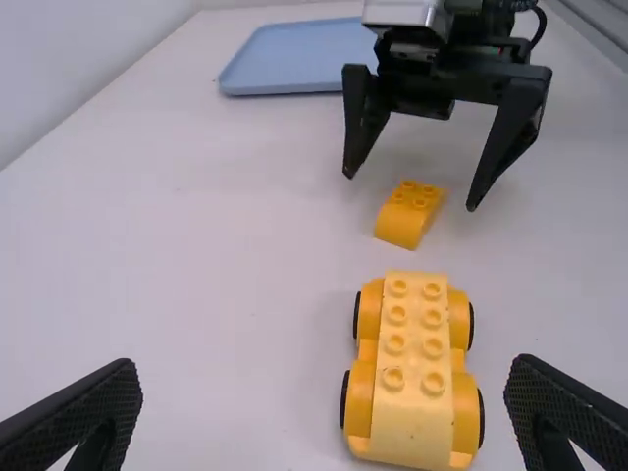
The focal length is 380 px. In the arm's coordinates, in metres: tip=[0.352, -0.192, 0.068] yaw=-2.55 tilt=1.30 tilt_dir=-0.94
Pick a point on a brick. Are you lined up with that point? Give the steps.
Brick: at (410, 213)
Where the gripper would land if lowered straight down: below the image
Gap right in the image ≈ 0.050 m
Gap up in the image ≈ 0.160 m
Image right, in the arm's axes = (cos(yaw), sin(yaw)) = (cos(-2.55), sin(-2.55)) = (-0.830, -0.558)
Image up, in the arm's axes = (-sin(yaw), cos(yaw)) = (0.558, -0.830)
Move = gap right × image right + gap up × image up = 0.050 × (-0.830, -0.558) + 0.160 × (0.558, -0.830) = (0.048, -0.161) m
Goal = tip + move = (0.352, -0.192) + (0.048, -0.161) = (0.400, -0.353) m
Length of the move = √(0.048² + (-0.161)²) = 0.168 m
Lined up (within 0.02 m)? 0.168 ≥ 0.02, so no
